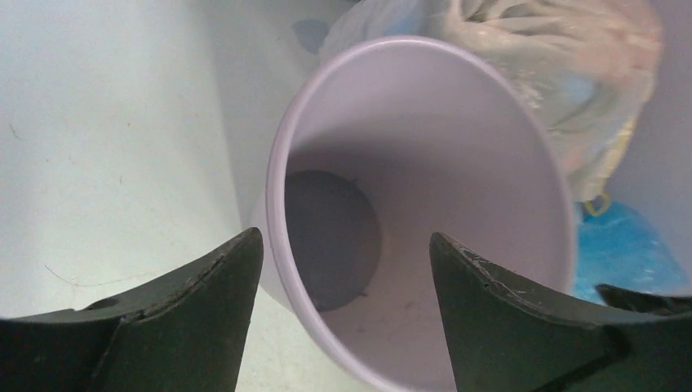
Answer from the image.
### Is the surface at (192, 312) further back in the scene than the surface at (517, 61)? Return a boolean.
False

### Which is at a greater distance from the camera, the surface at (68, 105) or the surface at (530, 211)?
The surface at (68, 105).

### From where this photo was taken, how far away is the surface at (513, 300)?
7.6cm.

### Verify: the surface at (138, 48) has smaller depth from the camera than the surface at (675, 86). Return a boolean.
True

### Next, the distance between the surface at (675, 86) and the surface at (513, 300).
75.0cm.

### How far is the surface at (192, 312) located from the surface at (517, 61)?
36.9cm.

